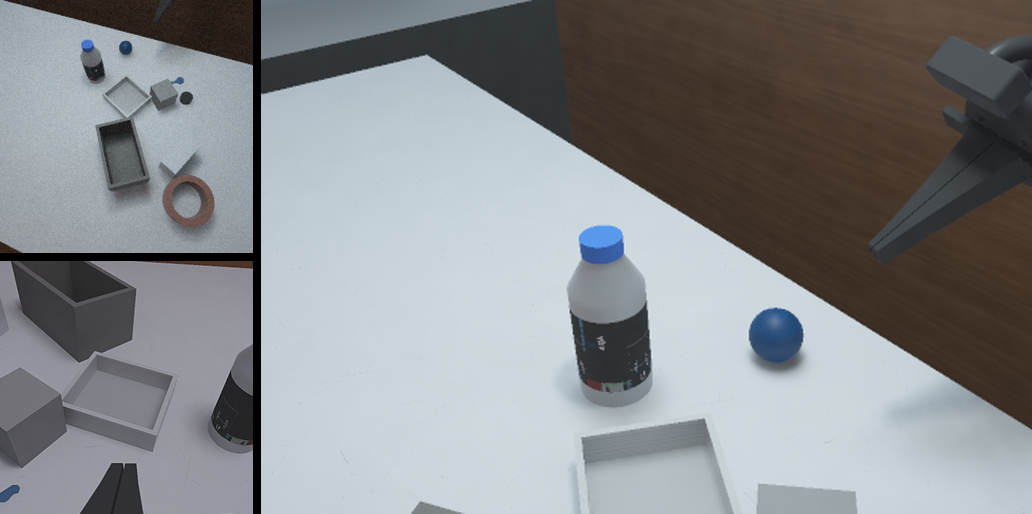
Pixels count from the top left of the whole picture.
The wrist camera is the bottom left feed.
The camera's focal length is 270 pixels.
How far does the arm still need to advance before the fingertips are even with the tray near [119, 400], in cm?
Answer:
Around 21.0 cm forward.
For the bin near [69, 317], give the up-or-down offset from the gripper's boresight in the wrist image. Measure in cm.
Answer:
Shift 7.3 cm up to line up.
Tell me how far the end effector's fingertips are from the block near [19, 415]. Measure in cm.
Answer:
Close to 15.0 cm.
How far forward until the jaws are level with the bin near [69, 317], in cm?
Answer:
Around 23.7 cm forward.
